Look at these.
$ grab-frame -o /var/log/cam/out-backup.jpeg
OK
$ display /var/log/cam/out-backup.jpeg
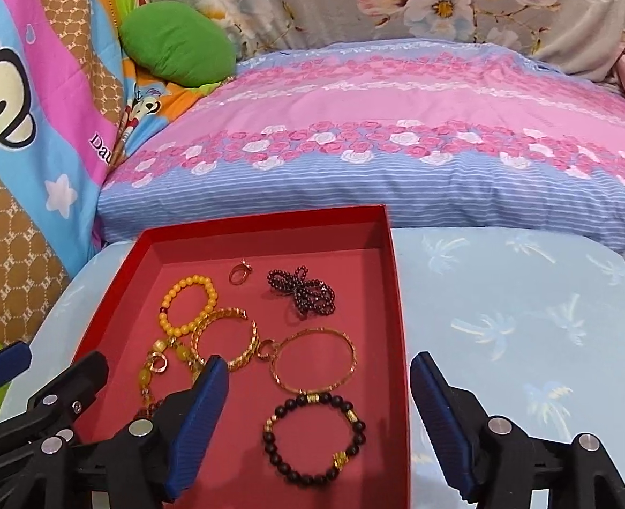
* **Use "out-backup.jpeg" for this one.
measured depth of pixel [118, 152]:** 483 mm
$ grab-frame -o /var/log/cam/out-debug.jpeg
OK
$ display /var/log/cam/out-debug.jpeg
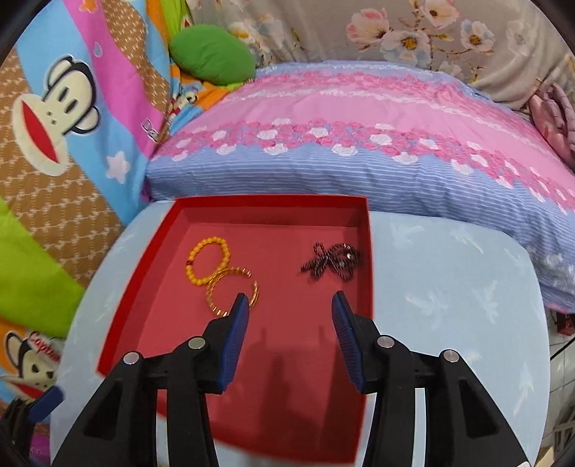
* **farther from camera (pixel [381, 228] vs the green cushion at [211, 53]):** the green cushion at [211, 53]
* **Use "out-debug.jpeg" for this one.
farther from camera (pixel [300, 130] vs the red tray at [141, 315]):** pixel [300, 130]
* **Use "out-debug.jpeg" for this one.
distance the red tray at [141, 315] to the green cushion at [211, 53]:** 779 mm
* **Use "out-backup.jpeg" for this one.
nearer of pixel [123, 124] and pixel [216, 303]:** pixel [216, 303]
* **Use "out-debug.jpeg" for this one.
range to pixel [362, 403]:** 111 mm
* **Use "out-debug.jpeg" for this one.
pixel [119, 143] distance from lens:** 321 mm
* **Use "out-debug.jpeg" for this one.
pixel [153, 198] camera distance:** 438 mm
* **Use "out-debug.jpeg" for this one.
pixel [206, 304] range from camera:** 225 mm
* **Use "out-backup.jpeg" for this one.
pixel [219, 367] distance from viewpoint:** 106 mm
